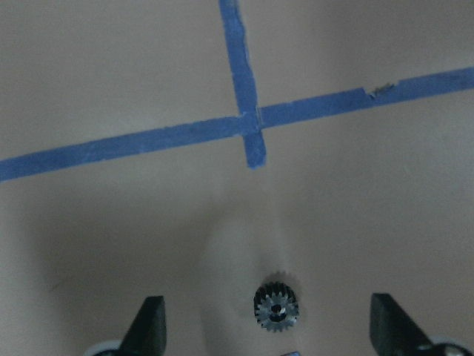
How far forward along the tool axis does the gear sit relative to the gripper's fingertips? In mm, please. Answer in a sentence.
Answer:
The gear lies ahead of the gripper tips, along the gripper axis, by 10mm.
Up or down, and how much, to bring the fingers in line with the gear in the wrist camera picture? In mm, please. Answer in a sentence.
Answer:
The gripper's vertical error to the gear, expressed in its own frame, is 6mm down.
How far do I need to slide sideways to line up with the gear? In mm, please. Answer in a sentence.
Answer:
The arm's lateral step to align the jaws with the gear is 6mm to the right.
